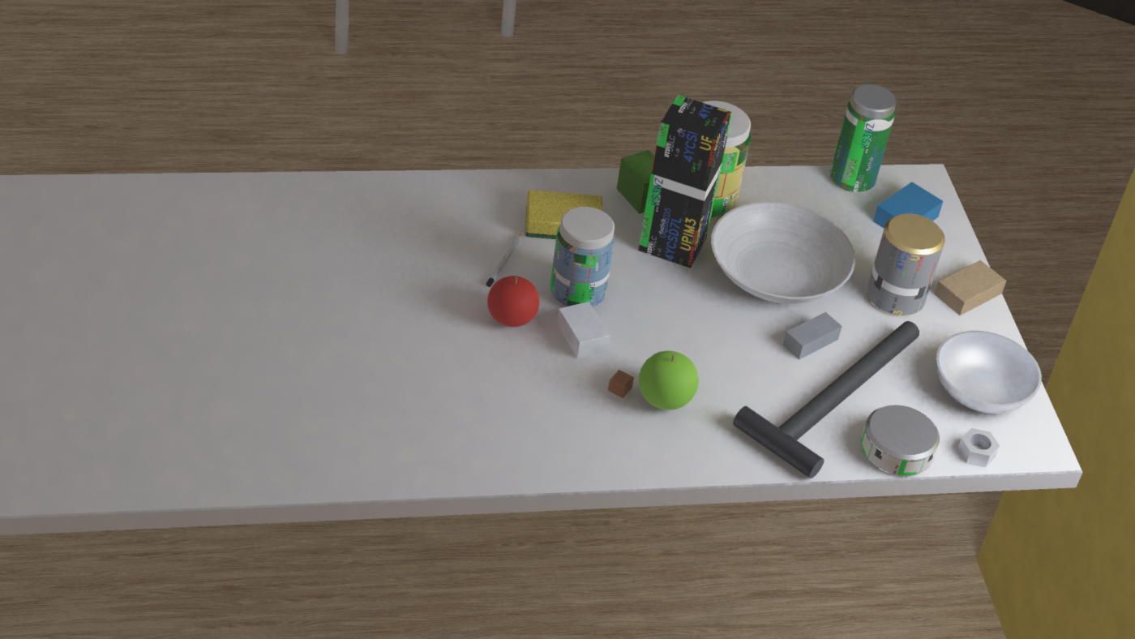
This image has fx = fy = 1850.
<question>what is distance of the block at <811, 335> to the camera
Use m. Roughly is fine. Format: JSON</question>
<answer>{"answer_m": 2.2}</answer>
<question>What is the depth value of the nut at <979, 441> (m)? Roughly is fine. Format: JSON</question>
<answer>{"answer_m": 2.1}</answer>
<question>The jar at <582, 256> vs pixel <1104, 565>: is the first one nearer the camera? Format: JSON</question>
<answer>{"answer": true}</answer>
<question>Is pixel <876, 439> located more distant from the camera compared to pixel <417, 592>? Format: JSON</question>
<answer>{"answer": false}</answer>
